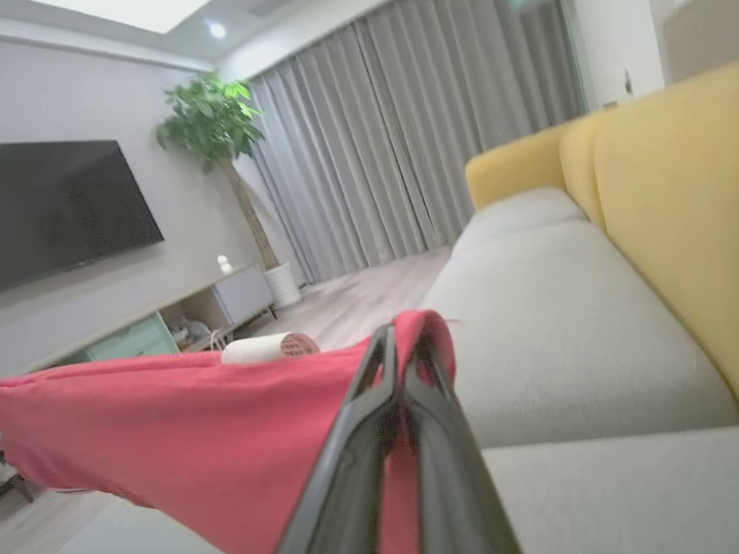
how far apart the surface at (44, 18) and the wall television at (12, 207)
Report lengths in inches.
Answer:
Looks like 49.7 in.
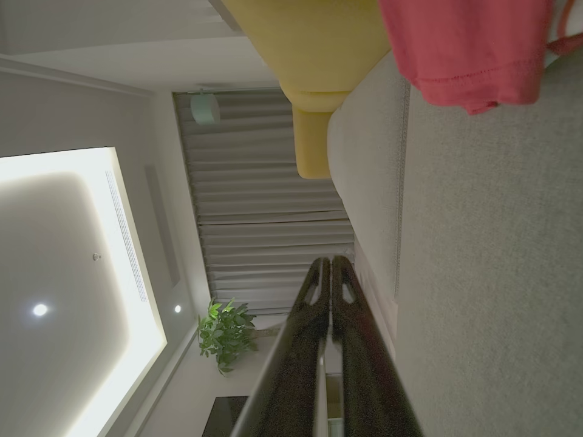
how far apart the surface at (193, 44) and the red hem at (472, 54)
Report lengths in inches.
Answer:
Looks like 76.1 in.
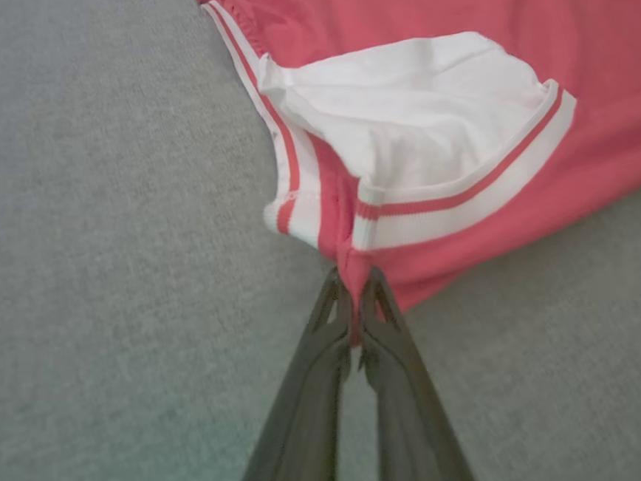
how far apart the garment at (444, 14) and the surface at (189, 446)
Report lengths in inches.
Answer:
Looks like 10.4 in.
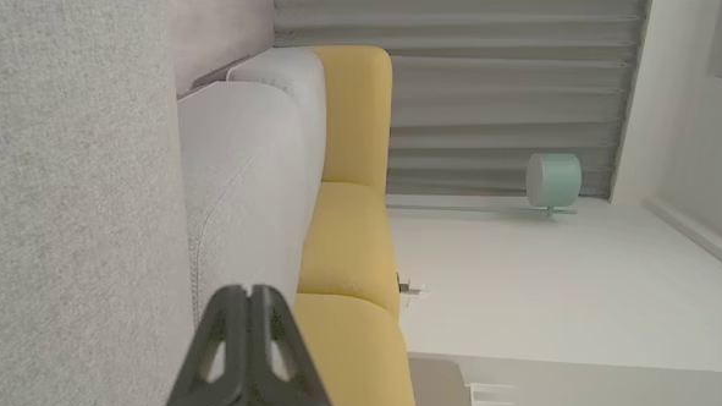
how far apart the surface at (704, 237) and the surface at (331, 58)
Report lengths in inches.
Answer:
Looks like 78.8 in.
